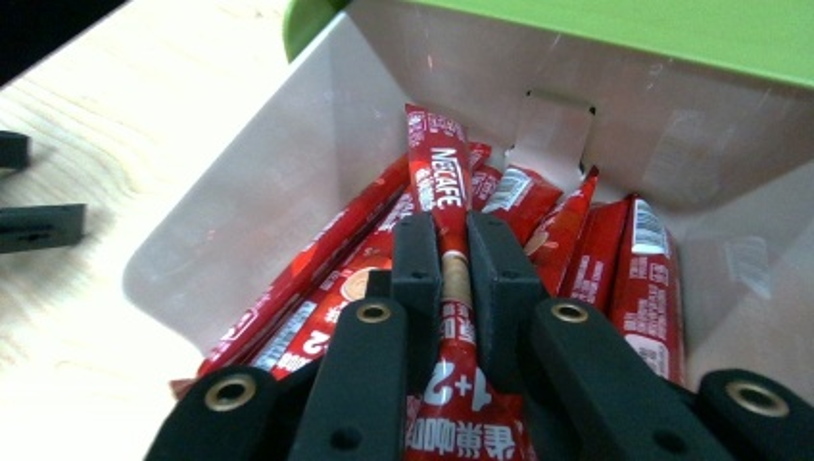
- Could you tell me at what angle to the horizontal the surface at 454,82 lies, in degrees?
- 80°
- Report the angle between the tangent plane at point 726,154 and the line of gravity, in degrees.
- 14°
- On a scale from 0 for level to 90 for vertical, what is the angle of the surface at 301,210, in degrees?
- 87°
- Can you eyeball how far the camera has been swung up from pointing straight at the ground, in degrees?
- 32°
